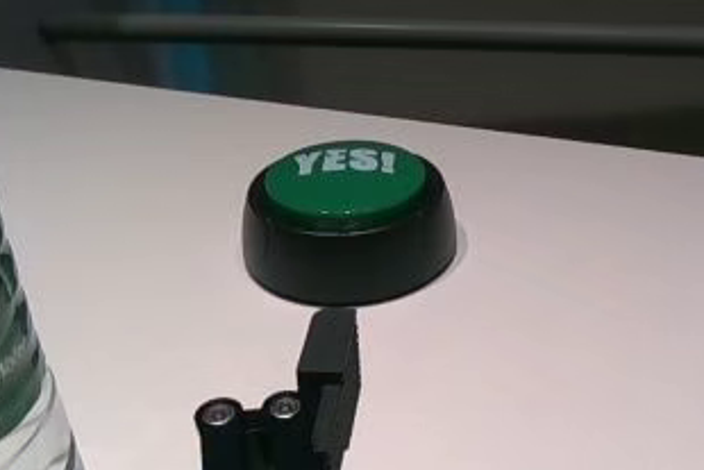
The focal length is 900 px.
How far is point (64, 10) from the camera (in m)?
0.82
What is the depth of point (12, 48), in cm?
75.0
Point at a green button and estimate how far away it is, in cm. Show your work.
Position in the image: (350, 221)
Endpoints: (244, 224), (455, 224)
Apparent span = 455 − 244 = 211 px
True span ≈ 8.3 cm
Distance from the camera = focal length × true span ÷ apparent span = 900 × 8.3 ÷ 211 = 35.4 cm
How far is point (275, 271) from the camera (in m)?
0.35
